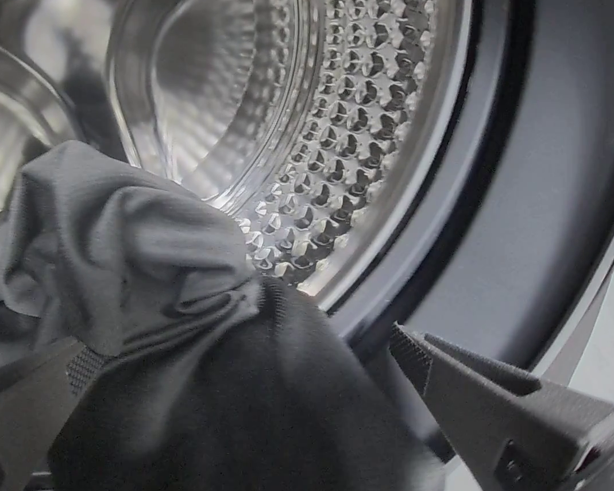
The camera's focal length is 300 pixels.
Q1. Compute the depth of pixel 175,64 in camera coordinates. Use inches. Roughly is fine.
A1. Its depth is about 8 inches.

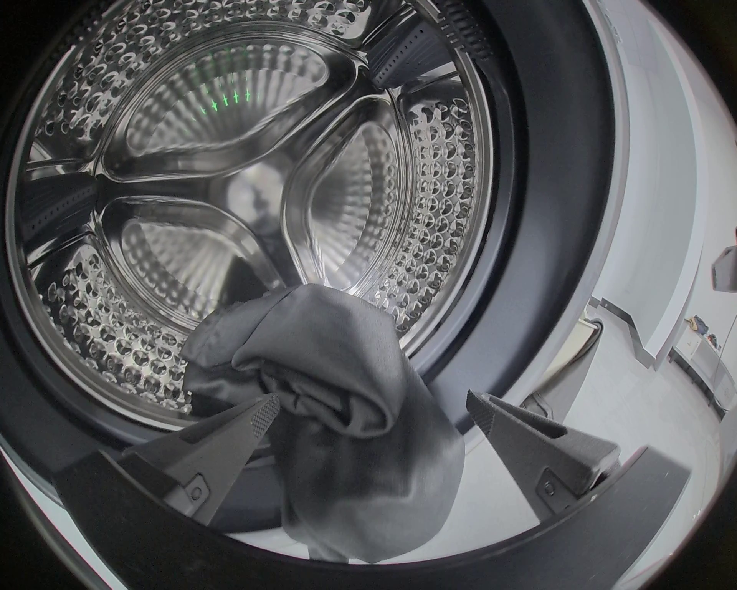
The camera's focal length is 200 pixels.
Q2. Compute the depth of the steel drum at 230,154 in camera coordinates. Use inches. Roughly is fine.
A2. Its depth is about 7 inches.

